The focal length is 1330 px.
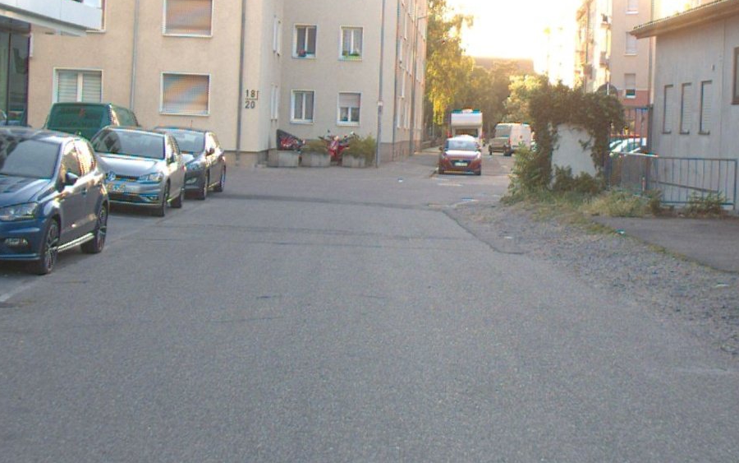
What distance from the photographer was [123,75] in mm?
48764

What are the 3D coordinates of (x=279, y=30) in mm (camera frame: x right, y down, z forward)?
(-4058, -8613, 59439)

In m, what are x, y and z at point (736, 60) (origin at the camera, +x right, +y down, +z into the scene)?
(7.00, -3.09, 24.88)

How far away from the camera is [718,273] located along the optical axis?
48.7 ft

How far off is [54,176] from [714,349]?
796cm

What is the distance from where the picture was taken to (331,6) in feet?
213

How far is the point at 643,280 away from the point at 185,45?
3607cm

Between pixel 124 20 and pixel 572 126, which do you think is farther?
pixel 124 20

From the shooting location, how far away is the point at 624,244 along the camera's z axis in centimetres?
1863

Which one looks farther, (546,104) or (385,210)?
(546,104)

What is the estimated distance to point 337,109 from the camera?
65403 mm

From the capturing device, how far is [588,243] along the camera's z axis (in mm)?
19376

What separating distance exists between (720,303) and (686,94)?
662 inches

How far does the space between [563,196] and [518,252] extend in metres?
11.0

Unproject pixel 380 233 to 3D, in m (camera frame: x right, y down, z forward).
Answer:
(0.18, 0.02, 21.69)

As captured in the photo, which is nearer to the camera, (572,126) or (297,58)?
(572,126)

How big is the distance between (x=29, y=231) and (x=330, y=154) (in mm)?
38914

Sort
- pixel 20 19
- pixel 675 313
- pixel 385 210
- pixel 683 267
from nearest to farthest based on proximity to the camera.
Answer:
pixel 675 313 < pixel 683 267 < pixel 20 19 < pixel 385 210

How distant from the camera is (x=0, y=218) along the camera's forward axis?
13.9 m

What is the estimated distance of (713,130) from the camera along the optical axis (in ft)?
85.9

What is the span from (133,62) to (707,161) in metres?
27.4

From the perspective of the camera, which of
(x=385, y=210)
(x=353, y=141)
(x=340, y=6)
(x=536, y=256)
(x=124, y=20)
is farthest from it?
(x=340, y=6)

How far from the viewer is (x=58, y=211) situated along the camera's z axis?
1452 cm
